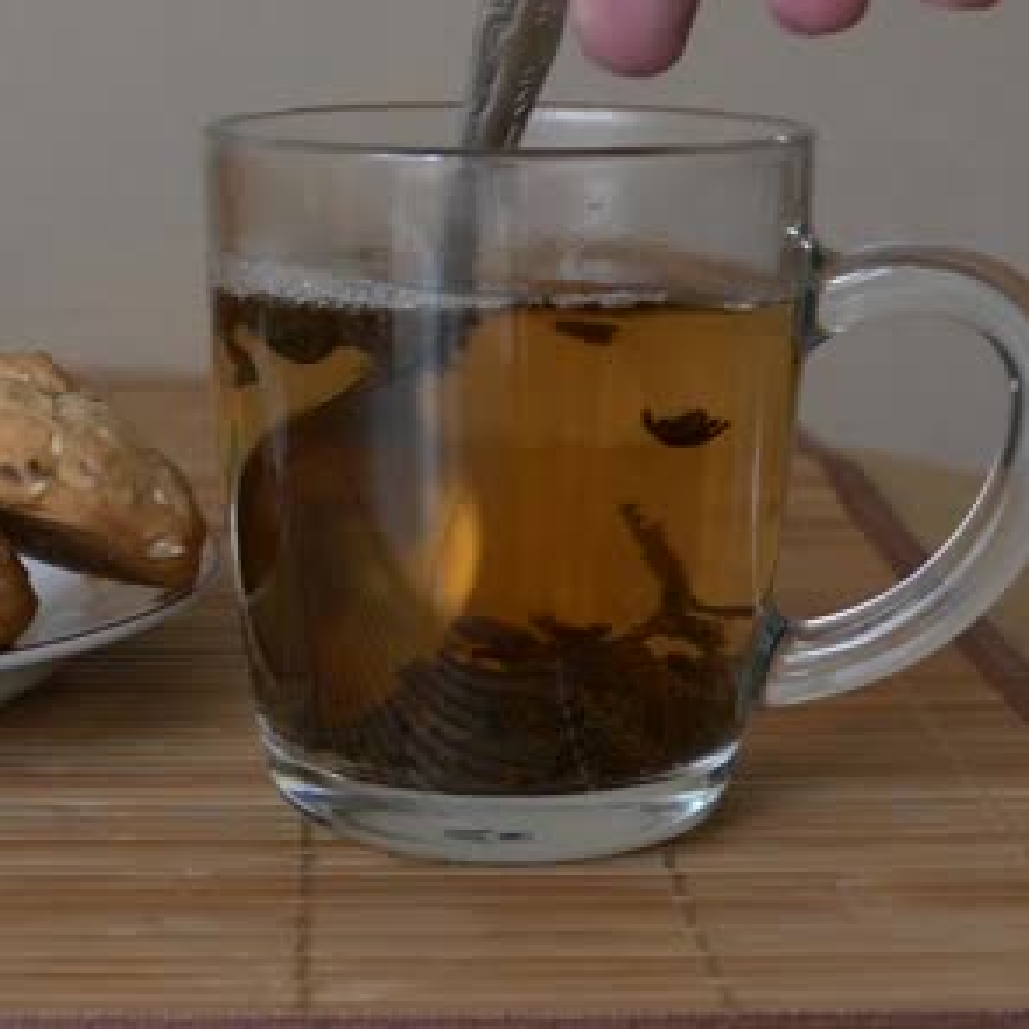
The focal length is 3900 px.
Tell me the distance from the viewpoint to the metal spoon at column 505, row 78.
~0.538 metres
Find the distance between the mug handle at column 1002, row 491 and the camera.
~0.549 metres
